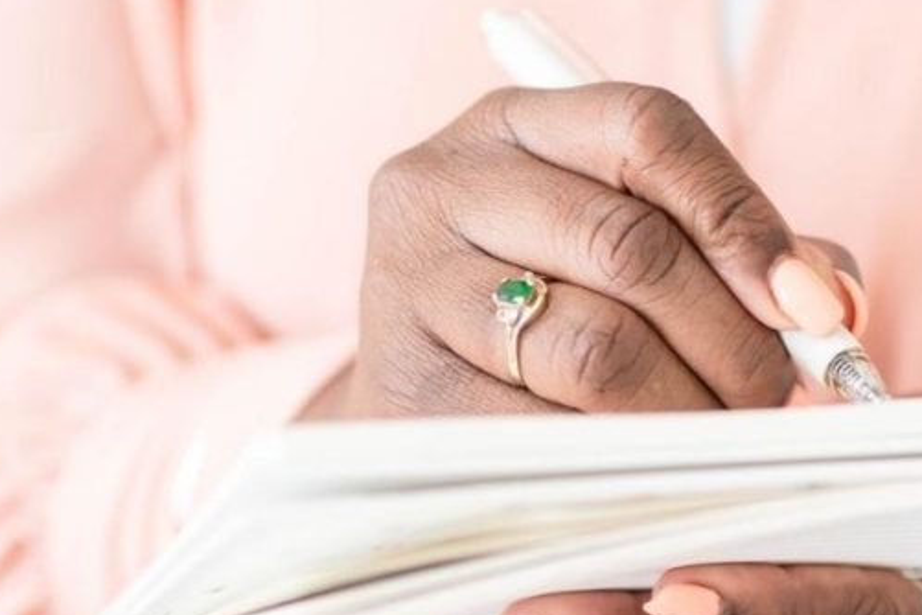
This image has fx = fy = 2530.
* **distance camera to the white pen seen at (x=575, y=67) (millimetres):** 480
